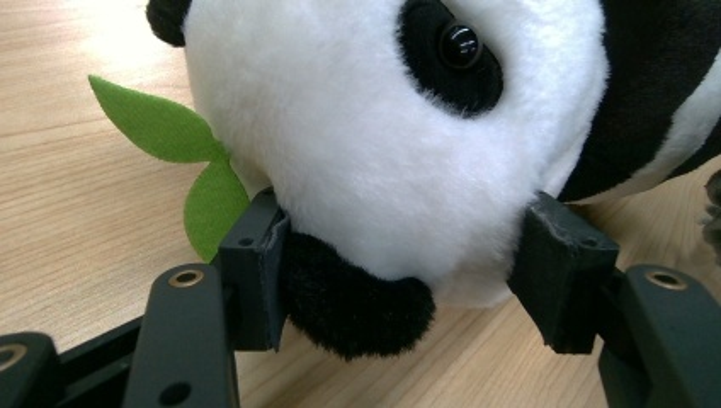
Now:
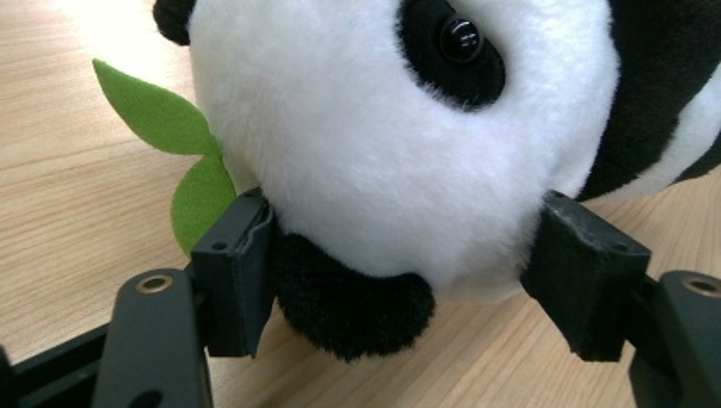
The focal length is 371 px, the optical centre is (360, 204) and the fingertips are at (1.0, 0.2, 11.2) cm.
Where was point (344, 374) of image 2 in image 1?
[339, 370]
